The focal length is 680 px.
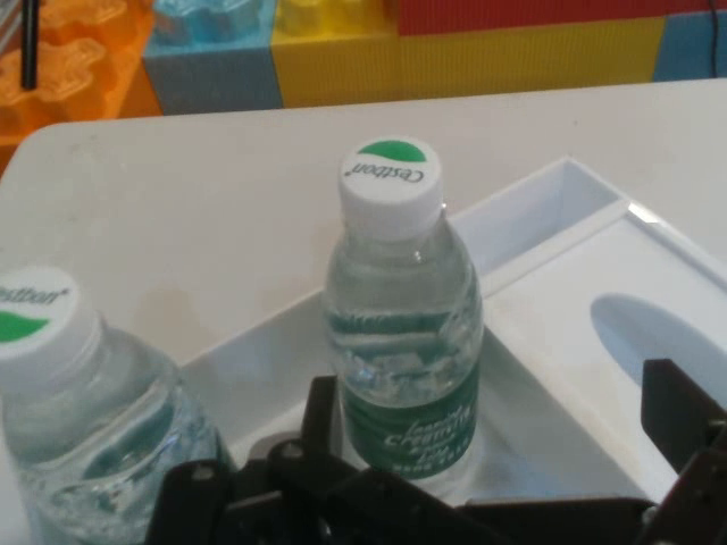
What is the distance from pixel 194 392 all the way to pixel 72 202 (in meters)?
0.247

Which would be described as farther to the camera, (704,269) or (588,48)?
(588,48)

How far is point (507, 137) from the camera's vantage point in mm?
507

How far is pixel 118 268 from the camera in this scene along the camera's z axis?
44.8cm

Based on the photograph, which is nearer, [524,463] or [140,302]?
[524,463]

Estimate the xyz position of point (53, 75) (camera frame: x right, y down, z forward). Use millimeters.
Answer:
(-325, -205, 724)

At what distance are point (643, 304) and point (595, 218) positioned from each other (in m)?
0.052

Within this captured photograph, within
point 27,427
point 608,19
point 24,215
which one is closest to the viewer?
point 27,427

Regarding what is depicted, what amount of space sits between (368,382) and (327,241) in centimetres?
20.9

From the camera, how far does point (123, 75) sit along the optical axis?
782 millimetres

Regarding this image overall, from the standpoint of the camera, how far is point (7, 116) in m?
0.714

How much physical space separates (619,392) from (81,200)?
388 mm

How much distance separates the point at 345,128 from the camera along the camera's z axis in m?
0.529

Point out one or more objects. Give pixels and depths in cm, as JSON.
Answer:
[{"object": "box", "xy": [535, 217], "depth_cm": 38.3}, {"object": "worktop", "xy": [206, 226], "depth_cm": 46.8}]

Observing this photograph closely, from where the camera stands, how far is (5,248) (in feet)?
1.537

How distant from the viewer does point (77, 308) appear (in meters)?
0.181

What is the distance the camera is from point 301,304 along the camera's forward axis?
12.51 inches

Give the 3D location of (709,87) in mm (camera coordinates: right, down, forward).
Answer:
(262, -140, 528)
